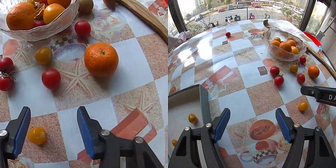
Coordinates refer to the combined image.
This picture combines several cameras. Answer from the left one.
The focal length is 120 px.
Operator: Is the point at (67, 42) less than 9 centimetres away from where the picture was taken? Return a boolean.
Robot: False
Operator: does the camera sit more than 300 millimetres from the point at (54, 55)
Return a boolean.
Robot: False
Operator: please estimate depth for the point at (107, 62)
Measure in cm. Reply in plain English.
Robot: Measured from the camera, the point at (107, 62) is 11.7 centimetres away.
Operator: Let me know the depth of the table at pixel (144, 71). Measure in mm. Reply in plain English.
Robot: From the viewpoint of this photo, the table at pixel (144, 71) is 146 millimetres away.
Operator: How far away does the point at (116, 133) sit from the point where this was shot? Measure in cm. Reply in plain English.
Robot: Along the camera's viewing axis, the point at (116, 133) is 13.3 centimetres out.
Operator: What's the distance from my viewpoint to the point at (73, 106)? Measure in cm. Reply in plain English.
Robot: The range from the camera to the point at (73, 106) is 14.0 centimetres.
